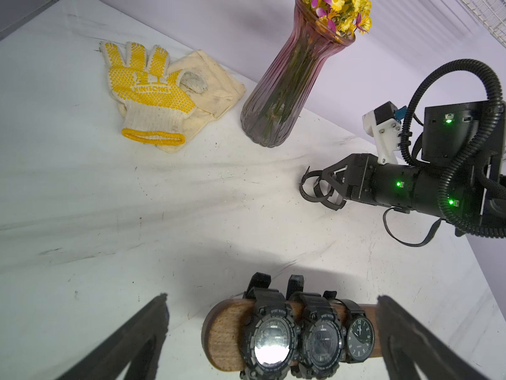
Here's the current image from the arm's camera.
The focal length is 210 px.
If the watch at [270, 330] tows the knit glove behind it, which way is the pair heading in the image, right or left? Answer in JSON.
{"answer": "right"}
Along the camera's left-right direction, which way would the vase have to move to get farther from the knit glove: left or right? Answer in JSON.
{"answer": "right"}
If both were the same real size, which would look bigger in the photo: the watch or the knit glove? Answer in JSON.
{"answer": "the watch"}
